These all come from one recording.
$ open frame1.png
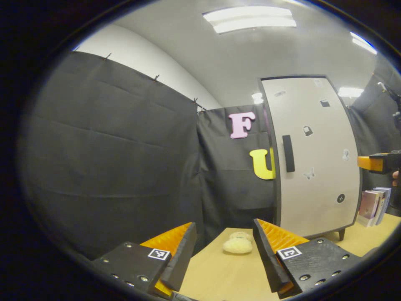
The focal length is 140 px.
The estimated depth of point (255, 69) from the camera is 6.6 ft.
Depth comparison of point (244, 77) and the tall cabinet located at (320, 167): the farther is point (244, 77).
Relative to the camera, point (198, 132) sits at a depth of 4.6 ft.
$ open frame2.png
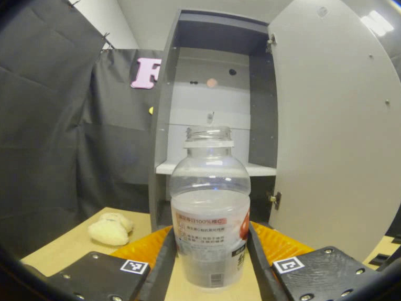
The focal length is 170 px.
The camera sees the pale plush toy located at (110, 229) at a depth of 1.5 ft.
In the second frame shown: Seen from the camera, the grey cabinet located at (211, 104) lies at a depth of 2.4 ft.
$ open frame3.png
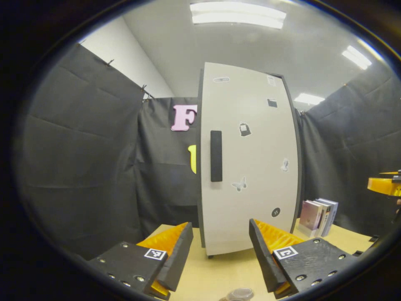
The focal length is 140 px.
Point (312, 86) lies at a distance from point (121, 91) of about 10.9 ft.
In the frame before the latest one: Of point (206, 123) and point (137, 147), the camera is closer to point (206, 123).
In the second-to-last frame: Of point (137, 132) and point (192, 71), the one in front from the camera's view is point (192, 71).
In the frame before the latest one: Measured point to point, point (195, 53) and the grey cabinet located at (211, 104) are 1.1 ft apart.
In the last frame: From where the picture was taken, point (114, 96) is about 2.9 ft away.
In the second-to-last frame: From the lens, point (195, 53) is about 2.3 ft away.
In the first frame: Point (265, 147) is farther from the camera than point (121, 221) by 2.0 ft.
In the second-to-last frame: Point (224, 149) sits 0.4 ft from the camera.
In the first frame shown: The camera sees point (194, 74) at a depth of 7.8 ft.
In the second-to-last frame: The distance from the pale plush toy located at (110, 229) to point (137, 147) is 2.2 ft.
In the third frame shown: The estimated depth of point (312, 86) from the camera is 5.8 ft.
